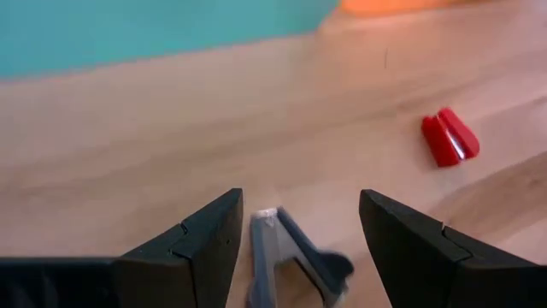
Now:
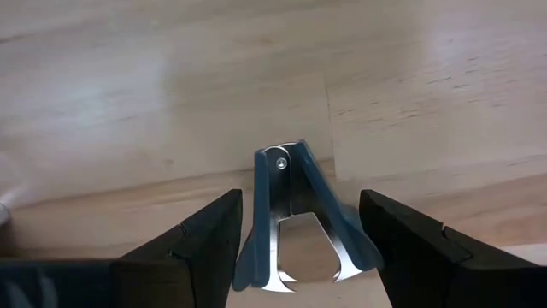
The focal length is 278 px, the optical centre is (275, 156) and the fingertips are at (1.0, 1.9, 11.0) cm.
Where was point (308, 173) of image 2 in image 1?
[289, 227]
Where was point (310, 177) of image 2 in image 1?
[291, 230]
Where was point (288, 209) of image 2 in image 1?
[279, 255]
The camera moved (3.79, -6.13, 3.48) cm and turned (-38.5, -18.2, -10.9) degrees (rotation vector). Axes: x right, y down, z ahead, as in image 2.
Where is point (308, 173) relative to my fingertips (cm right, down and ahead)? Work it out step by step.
Match in image 1: (289, 227)
Lens distortion: small
Corrected for the turn = (289, 227) rotated by (38.5, 18.2, 10.9) degrees = (393, 40)
Disparity in y = 40 - 173 = -133 px
Pixels from centre = 40 - 156 = -116 px
Depth = (focal length * move down - pixels from centre * move ahead) / disparity = (278 * (-6.13) - (-116) * 3.48) / (-133) = (-1704.14 - (-403.68)) / (-133) = -1300.46 / (-133) = 9.8 cm
Right of the camera = (x - centre x) * depth / focal length = (308 - 275) * 9.8 / 278 = 1.2 cm
Down from the camera = (y - centre y) * depth / focal length = (173 - 156) * 9.8 / 278 = 0.6 cm
Offset = (right, down, depth) - fingertips = (1.2, 0.6, 9.8) - (1.0, 1.9, 11.0) = (0.2, -1.3, -1.2) cm
Between the fingers? maybe
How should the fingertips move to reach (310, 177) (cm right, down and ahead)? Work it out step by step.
Match in image 1: (291, 230)
Lens distortion: small
Corrected for the turn = (291, 230) rotated by (38.5, 18.2, 10.9) degrees = (394, 44)
Disparity in y = 44 - 177 = -133 px
Pixels from centre = 44 - 156 = -112 px
Depth = (focal length * move down - pixels from centre * move ahead) / disparity = (278 * (-6.13) - (-112) * 3.48) / (-133) = (-1704.14 - (-389.76)) / (-133) = -1314.38 / (-133) = 9.9 cm
Right of the camera = (x - centre x) * depth / focal length = (310 - 275) * 9.9 / 278 = 1.2 cm
Down from the camera = (y - centre y) * depth / focal length = (177 - 156) * 9.9 / 278 = 0.7 cm
Offset = (right, down, depth) - fingertips = (1.2, 0.7, 9.9) - (1.0, 1.9, 11.0) = (0.2, -1.2, -1.1) cm
Between the fingers? maybe
